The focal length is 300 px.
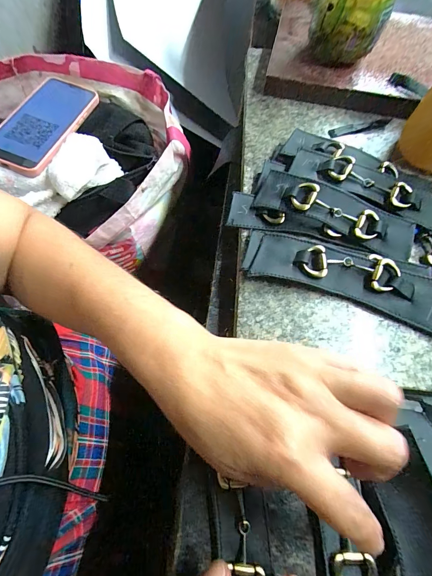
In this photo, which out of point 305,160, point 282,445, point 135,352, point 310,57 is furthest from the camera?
point 310,57

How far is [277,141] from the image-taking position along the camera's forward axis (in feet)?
1.05

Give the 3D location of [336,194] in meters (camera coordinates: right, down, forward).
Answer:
(0.098, -0.077, 0.265)

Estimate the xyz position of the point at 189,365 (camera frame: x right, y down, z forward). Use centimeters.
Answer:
(-1.7, 4.4, 16.8)

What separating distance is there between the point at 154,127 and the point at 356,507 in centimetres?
50.3

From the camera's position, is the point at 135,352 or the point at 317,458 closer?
the point at 317,458

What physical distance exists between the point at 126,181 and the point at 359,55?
282 millimetres

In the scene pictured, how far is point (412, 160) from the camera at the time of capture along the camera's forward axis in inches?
12.46

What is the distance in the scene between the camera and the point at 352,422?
15.1cm

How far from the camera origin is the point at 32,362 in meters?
0.25

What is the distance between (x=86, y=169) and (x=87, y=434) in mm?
299

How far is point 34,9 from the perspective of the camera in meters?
0.64

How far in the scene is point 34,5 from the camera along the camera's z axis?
636 millimetres

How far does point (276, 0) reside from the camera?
44.7cm

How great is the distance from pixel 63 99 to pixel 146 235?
0.21m

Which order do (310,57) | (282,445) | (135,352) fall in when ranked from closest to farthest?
(282,445)
(135,352)
(310,57)

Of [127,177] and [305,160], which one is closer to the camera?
[305,160]

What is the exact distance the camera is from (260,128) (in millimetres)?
330

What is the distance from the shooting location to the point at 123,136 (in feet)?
1.24

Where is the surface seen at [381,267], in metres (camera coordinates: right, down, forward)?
(0.125, -0.015, 0.245)

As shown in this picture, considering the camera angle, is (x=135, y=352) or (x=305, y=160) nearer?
(x=135, y=352)

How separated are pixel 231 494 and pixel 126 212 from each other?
0.31 m

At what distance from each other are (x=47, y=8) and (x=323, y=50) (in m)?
0.73
